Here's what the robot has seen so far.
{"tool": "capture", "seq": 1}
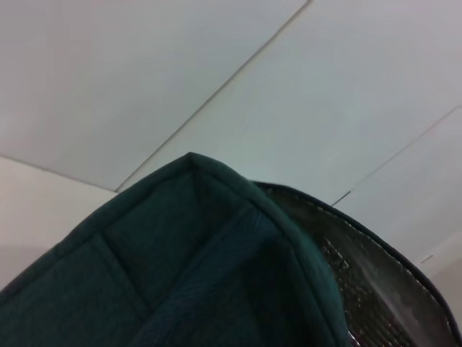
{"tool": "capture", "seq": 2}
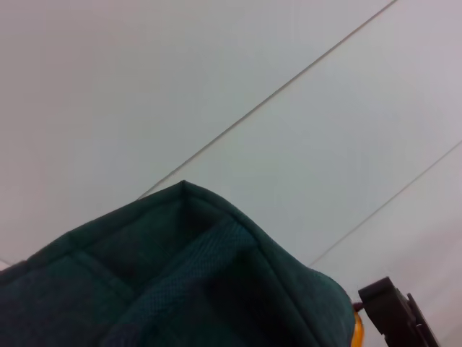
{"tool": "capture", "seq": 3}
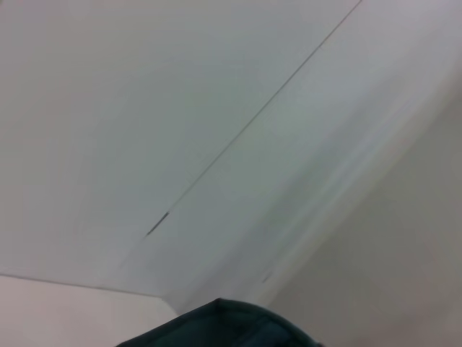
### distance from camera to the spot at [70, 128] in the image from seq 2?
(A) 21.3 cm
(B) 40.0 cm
(B)

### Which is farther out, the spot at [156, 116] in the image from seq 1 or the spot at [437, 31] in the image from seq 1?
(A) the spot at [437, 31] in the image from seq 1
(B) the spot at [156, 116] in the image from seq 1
(A)

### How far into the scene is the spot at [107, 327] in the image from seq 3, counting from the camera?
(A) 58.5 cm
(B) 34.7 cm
(A)

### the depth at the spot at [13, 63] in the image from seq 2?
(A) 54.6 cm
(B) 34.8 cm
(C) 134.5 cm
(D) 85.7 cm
(B)

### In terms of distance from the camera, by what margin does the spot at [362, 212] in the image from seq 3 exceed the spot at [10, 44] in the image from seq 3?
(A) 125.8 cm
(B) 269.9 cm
(A)

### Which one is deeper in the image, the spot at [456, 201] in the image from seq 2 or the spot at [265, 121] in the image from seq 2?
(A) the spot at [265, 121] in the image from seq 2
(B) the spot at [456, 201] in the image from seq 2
(B)

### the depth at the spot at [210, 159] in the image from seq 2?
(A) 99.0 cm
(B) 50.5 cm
(B)

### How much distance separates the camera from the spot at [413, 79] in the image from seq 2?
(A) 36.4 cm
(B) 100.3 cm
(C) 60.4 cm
(C)

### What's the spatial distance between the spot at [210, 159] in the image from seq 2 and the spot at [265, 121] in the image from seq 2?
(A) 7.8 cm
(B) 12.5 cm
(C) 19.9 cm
(A)

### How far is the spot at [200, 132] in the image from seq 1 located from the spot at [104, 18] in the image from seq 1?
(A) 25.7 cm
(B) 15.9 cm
(B)

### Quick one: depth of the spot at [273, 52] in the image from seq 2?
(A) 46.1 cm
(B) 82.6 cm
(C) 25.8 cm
(A)

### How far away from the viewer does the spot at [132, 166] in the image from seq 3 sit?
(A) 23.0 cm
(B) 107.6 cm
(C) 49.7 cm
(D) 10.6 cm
(C)

